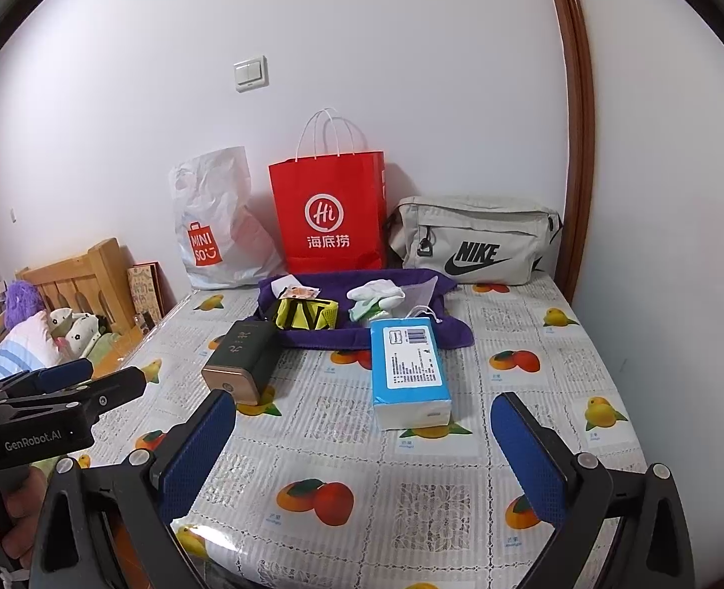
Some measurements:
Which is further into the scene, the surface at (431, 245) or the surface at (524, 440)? the surface at (431, 245)
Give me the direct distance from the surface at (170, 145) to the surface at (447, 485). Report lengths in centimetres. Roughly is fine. approx. 102 centimetres
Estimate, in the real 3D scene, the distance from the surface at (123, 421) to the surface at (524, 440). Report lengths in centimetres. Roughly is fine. approx. 54 centimetres
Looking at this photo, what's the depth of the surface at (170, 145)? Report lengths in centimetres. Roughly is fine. approx. 70 centimetres
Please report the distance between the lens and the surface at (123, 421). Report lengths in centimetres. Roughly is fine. approx. 35 centimetres
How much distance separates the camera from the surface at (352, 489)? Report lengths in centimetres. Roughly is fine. approx. 29 centimetres
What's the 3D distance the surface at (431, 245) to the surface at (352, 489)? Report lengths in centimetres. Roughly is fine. approx. 49 centimetres
